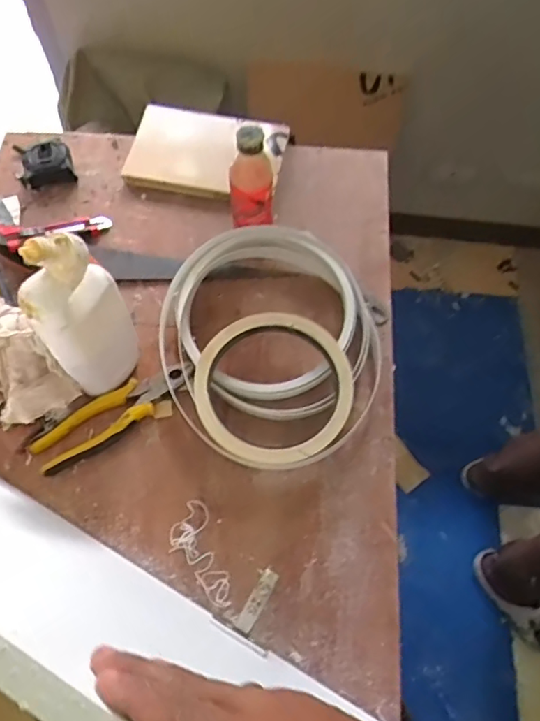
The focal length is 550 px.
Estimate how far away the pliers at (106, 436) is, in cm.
66.8
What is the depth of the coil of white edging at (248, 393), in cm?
70.0
